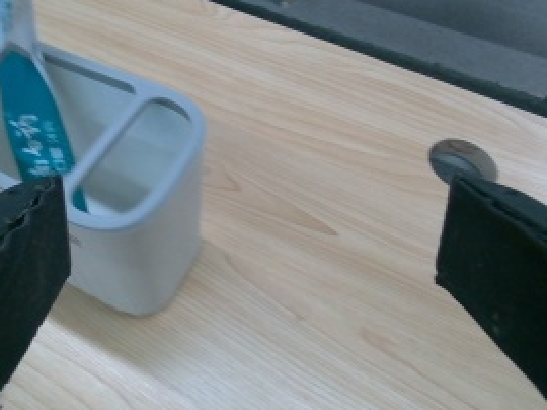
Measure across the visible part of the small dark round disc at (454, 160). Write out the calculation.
True size ≈ 4.8 cm
Edges: (430, 162), (491, 159)
Size in pixels = √((491 - 430)² + (162 - 159)²) = 61 px
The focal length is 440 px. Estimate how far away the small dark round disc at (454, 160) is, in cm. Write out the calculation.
Depth = focal length · true size / size in pixels = 440 · 4.8 / 61 = 34.6 cm
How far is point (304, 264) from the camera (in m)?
0.276
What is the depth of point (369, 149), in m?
0.334
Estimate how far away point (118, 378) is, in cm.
23.5
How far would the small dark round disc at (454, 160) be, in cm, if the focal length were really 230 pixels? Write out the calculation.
Depth = focal length · true size / size in pixels = 230 · 4.8 / 61 = 18.1 cm
